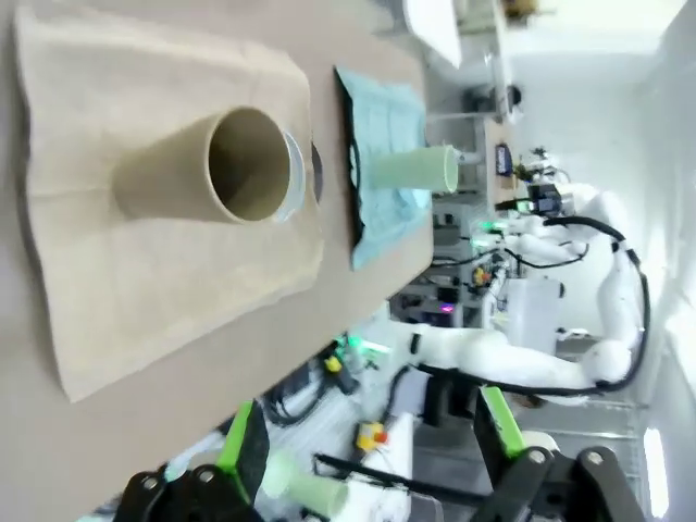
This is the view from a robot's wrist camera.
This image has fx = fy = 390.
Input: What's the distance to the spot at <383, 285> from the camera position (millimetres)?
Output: 869 millimetres
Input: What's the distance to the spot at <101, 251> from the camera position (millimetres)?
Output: 304 millimetres
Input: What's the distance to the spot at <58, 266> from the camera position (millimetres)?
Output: 262 millimetres
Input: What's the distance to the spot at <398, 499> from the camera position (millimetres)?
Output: 1365 millimetres
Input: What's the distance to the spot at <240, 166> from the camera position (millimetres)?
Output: 311 millimetres
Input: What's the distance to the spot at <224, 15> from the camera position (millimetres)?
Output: 389 millimetres
